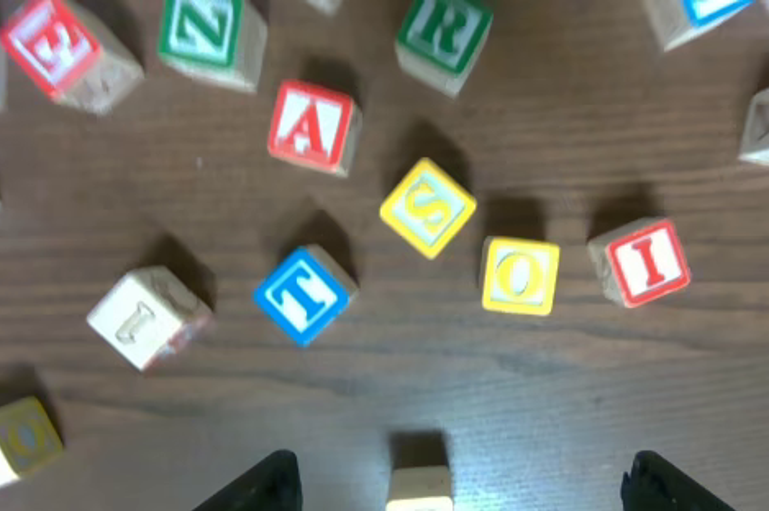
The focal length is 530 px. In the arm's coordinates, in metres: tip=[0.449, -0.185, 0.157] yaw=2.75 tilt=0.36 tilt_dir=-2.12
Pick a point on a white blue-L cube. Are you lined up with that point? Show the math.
White blue-L cube: pixel (681, 30)
Where the gripper would land: (434, 332)
Offset right in the image: about 0.102 m
Offset up in the image: about 0.134 m
Image right, in the arm's axes = (cos(yaw), sin(yaw)) = (cos(2.75), sin(2.75)) = (-0.924, 0.382)
Image up, in the arm's axes = (-sin(yaw), cos(yaw)) = (-0.382, -0.924)
Move = offset right * image right + offset up * image up = 0.102 * (-0.924, 0.382) + 0.134 * (-0.382, -0.924) = (-0.145, -0.085) m
Goal = tip + move = (0.449, -0.185) + (-0.145, -0.085) = (0.304, -0.270) m
Length of the move = sqrt((-0.145)^2 + (-0.085)^2) = 0.168 m
Lined up (within 0.02 m)? 0.168 >= 0.02, so no
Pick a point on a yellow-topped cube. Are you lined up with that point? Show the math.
Yellow-topped cube: pixel (430, 207)
Where the gripper would land: (434, 332)
Offset right in the image: about -0.003 m
Offset up in the image: about 0.058 m
Image right, in the arm's axes = (cos(yaw), sin(yaw)) = (cos(2.75), sin(2.75)) = (-0.924, 0.382)
Image up, in the arm's axes = (-sin(yaw), cos(yaw)) = (-0.382, -0.924)
Move = offset right * image right + offset up * image up = -0.003 * (-0.924, 0.382) + 0.058 * (-0.382, -0.924) = (-0.019, -0.055) m
Goal = tip + move = (0.449, -0.185) + (-0.019, -0.055) = (0.430, -0.240) m
Length of the move = sqrt((-0.019)^2 + (-0.055)^2) = 0.058 m
Lined up (within 0.02 m)? 0.058 >= 0.02, so no
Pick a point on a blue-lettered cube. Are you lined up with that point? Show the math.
Blue-lettered cube: pixel (307, 293)
Where the gripper would land: (434, 332)
Offset right in the image: about -0.053 m
Offset up in the image: about 0.021 m
Image right, in the arm's axes = (cos(yaw), sin(yaw)) = (cos(2.75), sin(2.75)) = (-0.924, 0.382)
Image up, in the arm's axes = (-sin(yaw), cos(yaw)) = (-0.382, -0.924)
Move = offset right * image right + offset up * image up = -0.053 * (-0.924, 0.382) + 0.021 * (-0.382, -0.924) = (0.041, -0.040) m
Goal = tip + move = (0.449, -0.185) + (0.041, -0.040) = (0.490, -0.225) m
Length of the move = sqrt(0.041^2 + (-0.040)^2) = 0.057 m
Lined up (within 0.02 m)? 0.057 >= 0.02, so no
